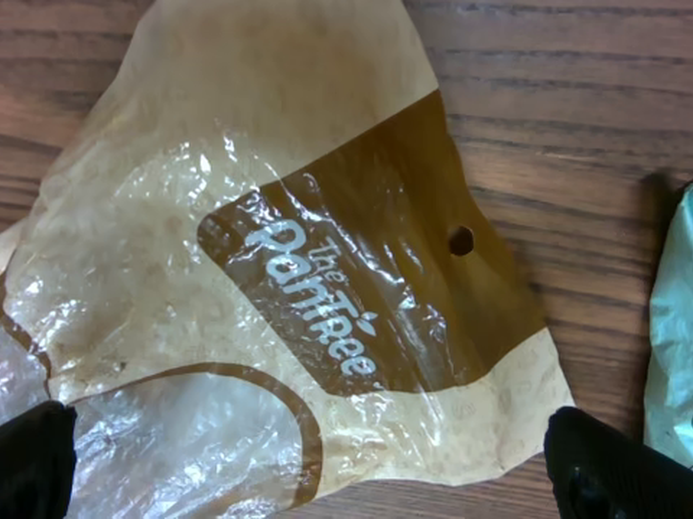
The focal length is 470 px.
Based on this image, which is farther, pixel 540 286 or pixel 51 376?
pixel 540 286

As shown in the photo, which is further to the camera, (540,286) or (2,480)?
(540,286)

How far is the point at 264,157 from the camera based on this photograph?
9.2 centimetres

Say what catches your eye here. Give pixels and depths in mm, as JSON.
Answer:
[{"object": "snack bag", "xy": [296, 289], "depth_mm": 106}]

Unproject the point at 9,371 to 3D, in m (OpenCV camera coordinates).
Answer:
(-0.080, 0.027, 0.107)

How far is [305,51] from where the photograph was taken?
91 millimetres

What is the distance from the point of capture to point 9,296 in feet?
0.323

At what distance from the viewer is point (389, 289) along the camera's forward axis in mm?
106

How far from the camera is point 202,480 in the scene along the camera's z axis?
129 mm

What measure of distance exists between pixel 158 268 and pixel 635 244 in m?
0.121

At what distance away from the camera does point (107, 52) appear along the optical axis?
10.8cm

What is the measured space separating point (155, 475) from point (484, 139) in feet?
0.406

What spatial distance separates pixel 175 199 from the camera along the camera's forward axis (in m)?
0.094

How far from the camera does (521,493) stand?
0.540 ft

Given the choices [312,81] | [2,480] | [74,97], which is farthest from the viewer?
[74,97]

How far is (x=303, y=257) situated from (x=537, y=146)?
2.52 inches

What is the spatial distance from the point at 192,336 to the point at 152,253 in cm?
2.4

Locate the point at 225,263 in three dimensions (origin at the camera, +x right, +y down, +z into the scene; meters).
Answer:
(-0.027, 0.001, 0.103)
